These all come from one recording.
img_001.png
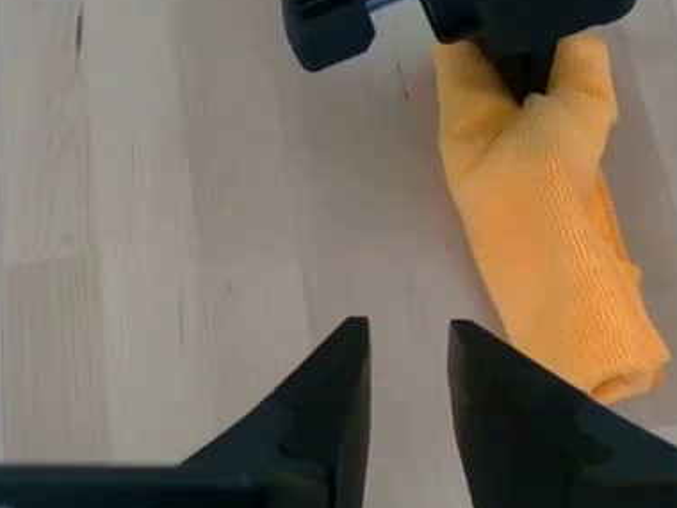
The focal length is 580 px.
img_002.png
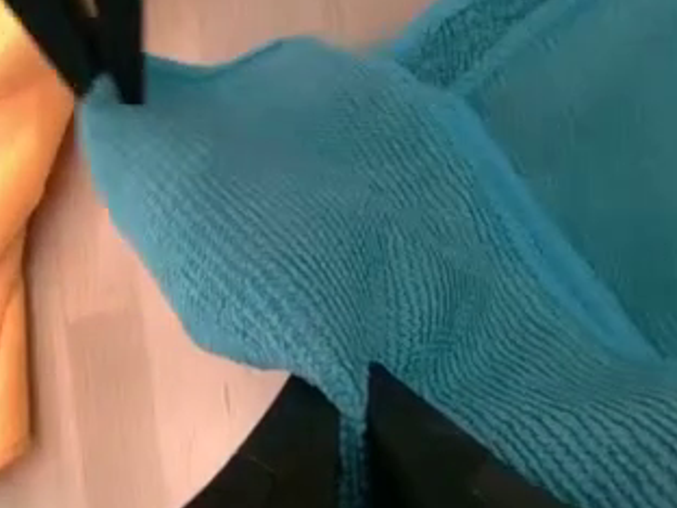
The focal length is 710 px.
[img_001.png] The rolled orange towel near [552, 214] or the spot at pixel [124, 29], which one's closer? The rolled orange towel near [552, 214] is closer to the camera.
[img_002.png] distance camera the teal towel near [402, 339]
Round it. Approximately 11 cm.
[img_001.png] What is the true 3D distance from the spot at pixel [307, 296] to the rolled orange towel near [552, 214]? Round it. Just about 12 cm.
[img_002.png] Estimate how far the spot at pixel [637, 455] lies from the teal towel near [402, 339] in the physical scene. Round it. Roughly 4 cm in a straight line.
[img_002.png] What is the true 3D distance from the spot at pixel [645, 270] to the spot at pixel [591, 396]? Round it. Best guess: 4 cm.
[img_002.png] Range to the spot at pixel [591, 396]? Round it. Its depth is about 12 cm.
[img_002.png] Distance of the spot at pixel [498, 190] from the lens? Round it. Maybe 14 cm.
